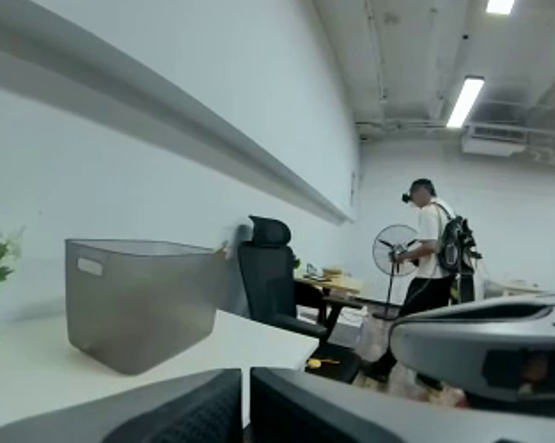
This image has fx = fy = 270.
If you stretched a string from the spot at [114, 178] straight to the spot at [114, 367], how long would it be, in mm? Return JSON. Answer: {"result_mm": 592}
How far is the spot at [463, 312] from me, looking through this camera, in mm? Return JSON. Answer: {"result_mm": 144}
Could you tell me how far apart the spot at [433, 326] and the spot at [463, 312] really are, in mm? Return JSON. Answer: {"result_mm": 35}
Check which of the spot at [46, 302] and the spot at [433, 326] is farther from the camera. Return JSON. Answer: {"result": "spot at [46, 302]"}
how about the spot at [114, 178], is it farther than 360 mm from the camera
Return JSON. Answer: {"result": true}
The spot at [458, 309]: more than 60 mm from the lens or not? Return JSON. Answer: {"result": true}
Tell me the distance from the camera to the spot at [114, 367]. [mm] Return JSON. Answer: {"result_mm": 402}
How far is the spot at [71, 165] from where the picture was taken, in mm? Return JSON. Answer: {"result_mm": 616}
